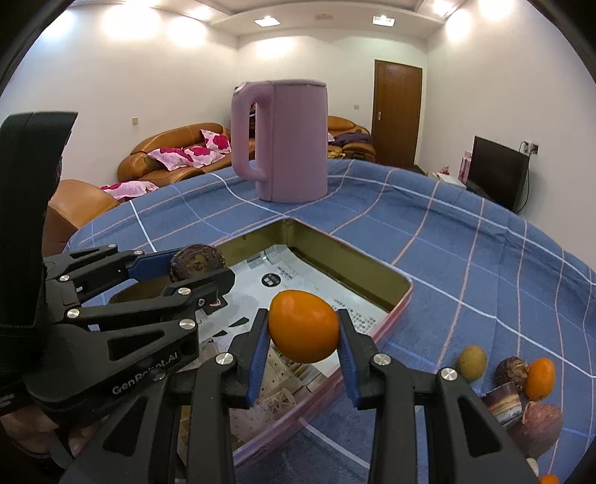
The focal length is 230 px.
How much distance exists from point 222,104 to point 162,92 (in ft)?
4.664

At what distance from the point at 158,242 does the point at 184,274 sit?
188mm

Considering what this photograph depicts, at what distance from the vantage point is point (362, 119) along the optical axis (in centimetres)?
349.9

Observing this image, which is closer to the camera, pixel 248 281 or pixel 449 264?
pixel 248 281

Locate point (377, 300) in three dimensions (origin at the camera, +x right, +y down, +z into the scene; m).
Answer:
(0.069, 0.040, 0.196)

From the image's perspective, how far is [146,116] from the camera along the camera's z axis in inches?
75.75

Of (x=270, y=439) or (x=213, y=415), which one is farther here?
(x=270, y=439)

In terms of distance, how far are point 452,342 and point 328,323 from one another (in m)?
0.141

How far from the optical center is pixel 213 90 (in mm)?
2912

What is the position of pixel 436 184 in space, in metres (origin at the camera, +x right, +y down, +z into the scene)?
(0.233, -0.123, 0.330)

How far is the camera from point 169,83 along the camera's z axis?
2021 mm

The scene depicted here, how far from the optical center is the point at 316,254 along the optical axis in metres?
0.236

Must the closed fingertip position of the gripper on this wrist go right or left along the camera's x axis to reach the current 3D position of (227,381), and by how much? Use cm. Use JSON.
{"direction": "left", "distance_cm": 2.6}

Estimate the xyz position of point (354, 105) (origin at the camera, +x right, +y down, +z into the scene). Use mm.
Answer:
(971, -2705, 3382)

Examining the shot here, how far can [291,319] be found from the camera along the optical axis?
10.0 centimetres

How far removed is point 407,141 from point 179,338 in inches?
179.49

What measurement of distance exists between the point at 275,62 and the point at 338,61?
1.174m

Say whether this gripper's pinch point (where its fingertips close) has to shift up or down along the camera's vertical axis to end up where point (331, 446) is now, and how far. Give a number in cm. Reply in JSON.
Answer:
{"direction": "down", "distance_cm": 7.9}

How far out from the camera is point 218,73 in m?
2.843

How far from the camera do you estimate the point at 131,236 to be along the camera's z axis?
279mm

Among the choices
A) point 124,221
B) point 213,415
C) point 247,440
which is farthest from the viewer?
point 124,221

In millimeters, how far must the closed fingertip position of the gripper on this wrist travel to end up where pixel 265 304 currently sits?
78

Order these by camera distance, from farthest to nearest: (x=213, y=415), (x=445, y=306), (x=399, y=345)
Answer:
(x=445, y=306), (x=399, y=345), (x=213, y=415)

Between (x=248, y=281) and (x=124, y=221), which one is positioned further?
(x=124, y=221)

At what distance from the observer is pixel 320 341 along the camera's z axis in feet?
0.316

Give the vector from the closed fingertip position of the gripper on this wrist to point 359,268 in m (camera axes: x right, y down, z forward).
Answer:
(0.050, -0.026, 0.068)

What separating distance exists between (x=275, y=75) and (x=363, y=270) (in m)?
4.610
